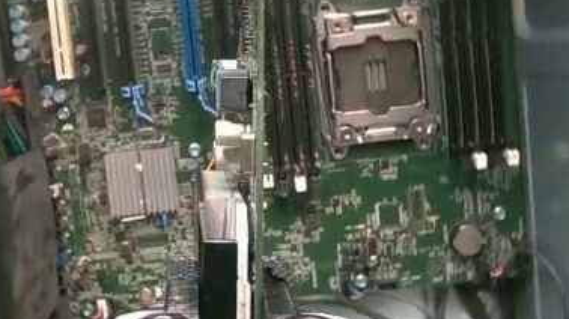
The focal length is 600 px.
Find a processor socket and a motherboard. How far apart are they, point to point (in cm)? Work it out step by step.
Processor socket: pixel (375, 53), depth ≈ 38.0 cm
Motherboard: pixel (392, 185), depth ≈ 38.9 cm
Offset across the image ≈ 8.7 cm
Depth offset = 38.9 - 38.0 = 0.9 cm
Straight-line distance = √(offset across the image² + depth offset²) = √(8.7² + 0.9²) = 8.7 cm
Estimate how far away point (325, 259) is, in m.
0.392
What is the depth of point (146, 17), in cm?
38.3
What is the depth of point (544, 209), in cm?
36.9
